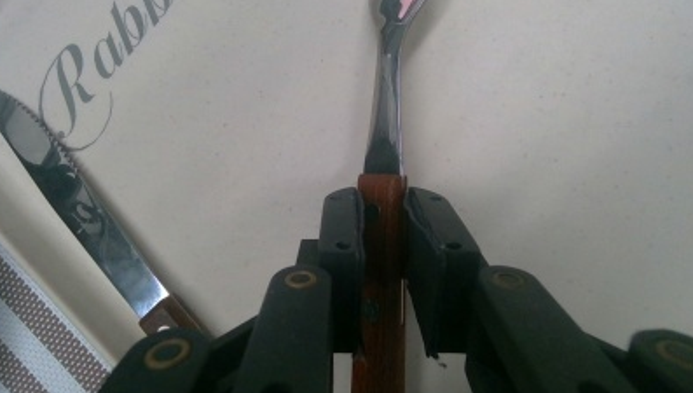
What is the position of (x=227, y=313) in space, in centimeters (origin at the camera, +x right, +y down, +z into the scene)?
(-4.0, 3.9, 12.6)

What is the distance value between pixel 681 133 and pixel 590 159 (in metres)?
0.025

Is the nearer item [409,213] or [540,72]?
[409,213]

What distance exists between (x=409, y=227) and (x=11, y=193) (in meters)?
0.141

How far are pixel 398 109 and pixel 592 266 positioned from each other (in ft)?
0.244

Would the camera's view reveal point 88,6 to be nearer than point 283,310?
No

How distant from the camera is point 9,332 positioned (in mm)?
139

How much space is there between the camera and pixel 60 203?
5.21 inches

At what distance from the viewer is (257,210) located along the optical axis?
125 mm

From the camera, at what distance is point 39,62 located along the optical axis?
13.4 cm

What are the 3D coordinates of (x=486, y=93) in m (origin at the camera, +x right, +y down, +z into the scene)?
(0.043, -0.031, 0.116)

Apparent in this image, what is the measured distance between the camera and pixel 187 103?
0.128 m

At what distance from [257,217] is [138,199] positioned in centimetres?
4.3

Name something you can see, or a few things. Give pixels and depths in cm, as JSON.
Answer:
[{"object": "fork", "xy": [391, 95], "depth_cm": 10.6}]

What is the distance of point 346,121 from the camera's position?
121 millimetres

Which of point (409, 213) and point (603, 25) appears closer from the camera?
point (409, 213)

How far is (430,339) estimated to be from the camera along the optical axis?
0.254ft

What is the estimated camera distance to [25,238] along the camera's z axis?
0.418 ft
